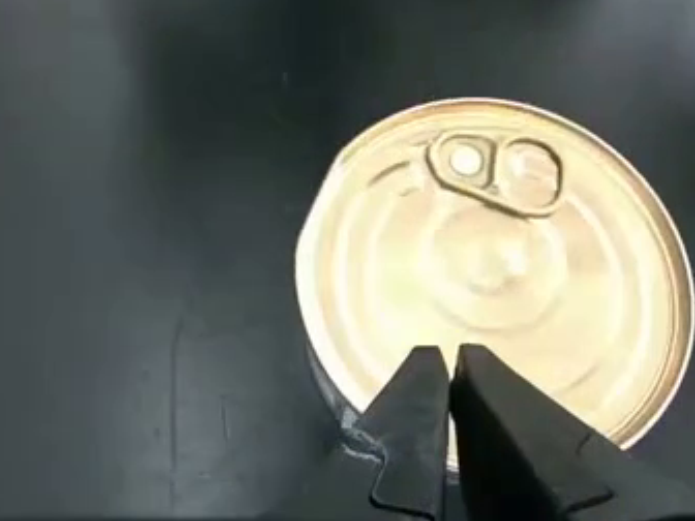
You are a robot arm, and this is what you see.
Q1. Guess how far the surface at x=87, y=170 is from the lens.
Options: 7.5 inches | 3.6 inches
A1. 7.5 inches

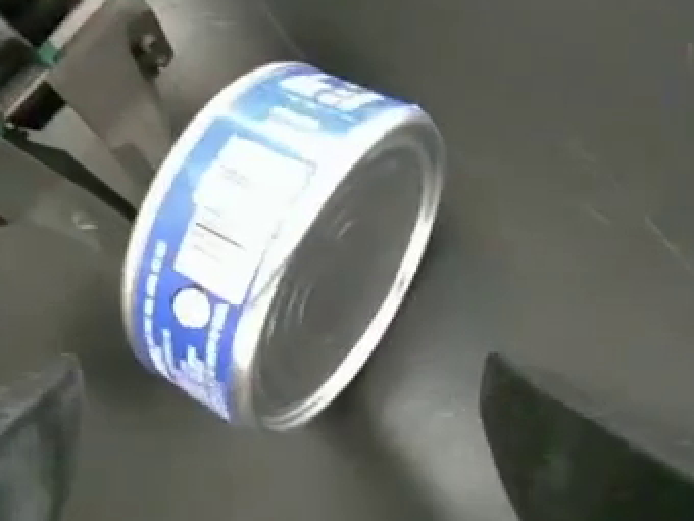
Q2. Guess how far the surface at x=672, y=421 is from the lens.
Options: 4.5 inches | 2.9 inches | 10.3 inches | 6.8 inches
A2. 6.8 inches

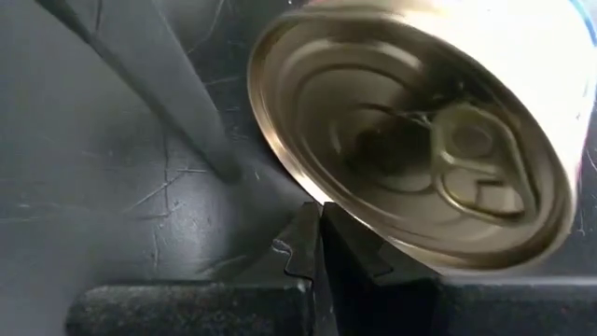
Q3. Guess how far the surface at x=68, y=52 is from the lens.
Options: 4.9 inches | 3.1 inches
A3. 4.9 inches

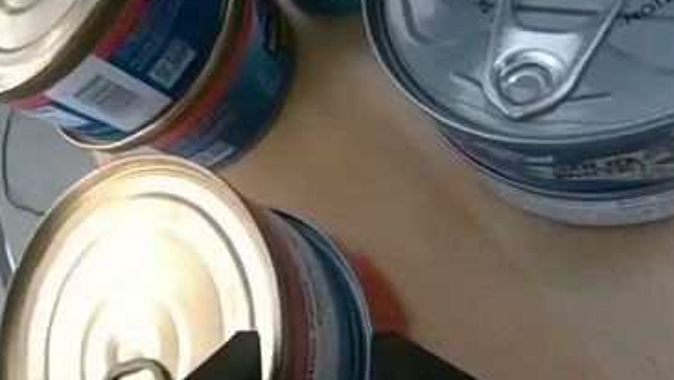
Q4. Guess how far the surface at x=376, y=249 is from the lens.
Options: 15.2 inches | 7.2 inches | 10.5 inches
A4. 7.2 inches

